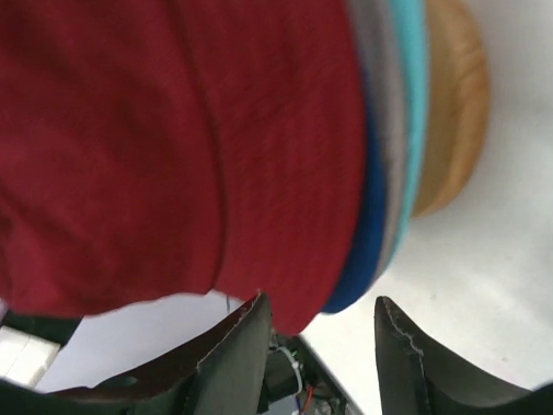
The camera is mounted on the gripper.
Operator: Would the teal hat @ [410, 88] have to move leftward in the picture to reach its centre?
Robot: Yes.
Operator: Compared with the left side of the image, does the right side show less or more of the pale grey hat @ [372, 89]?
Robot: More.
